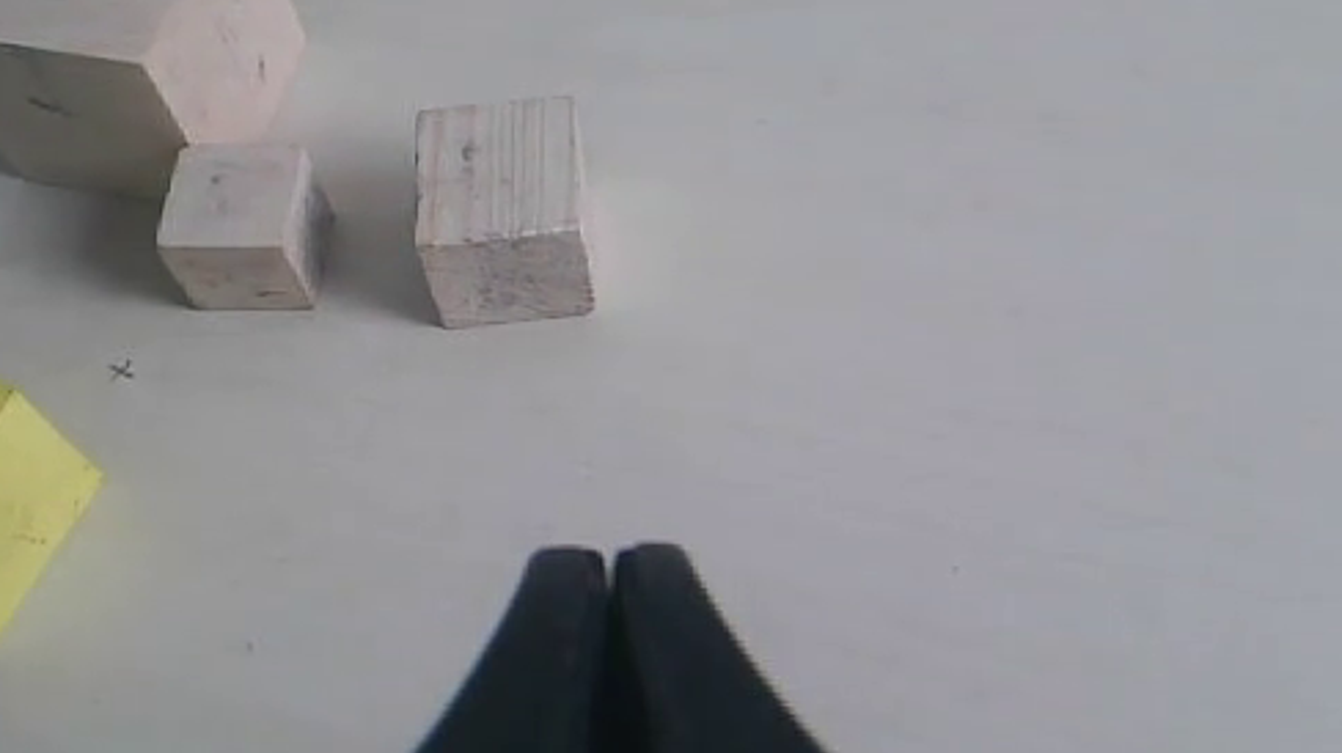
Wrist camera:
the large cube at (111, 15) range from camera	0.41 m
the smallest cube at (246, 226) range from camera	0.41 m
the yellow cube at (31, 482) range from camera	0.39 m
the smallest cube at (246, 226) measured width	0.05 m
